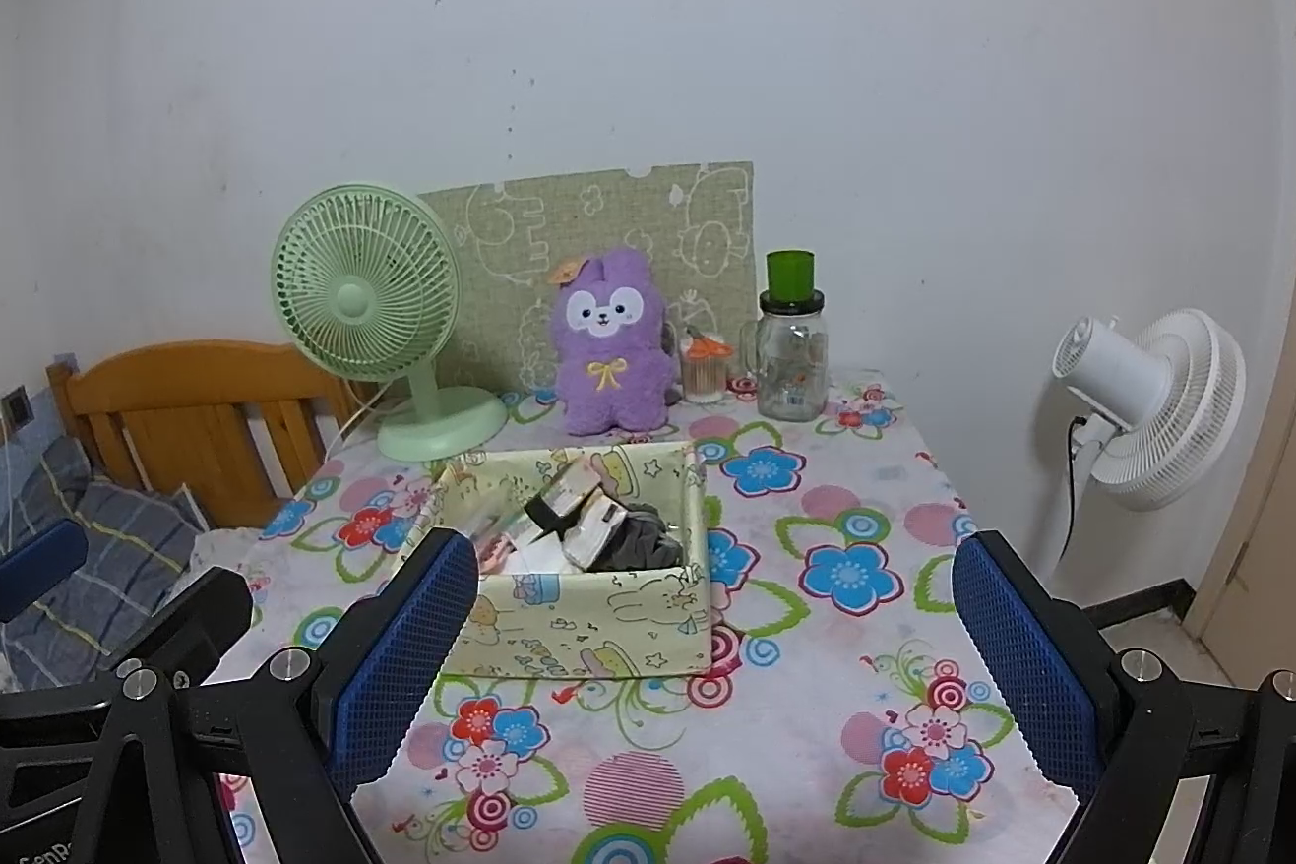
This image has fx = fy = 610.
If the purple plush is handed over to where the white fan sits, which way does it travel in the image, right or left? right
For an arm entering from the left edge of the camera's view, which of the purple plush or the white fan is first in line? the purple plush
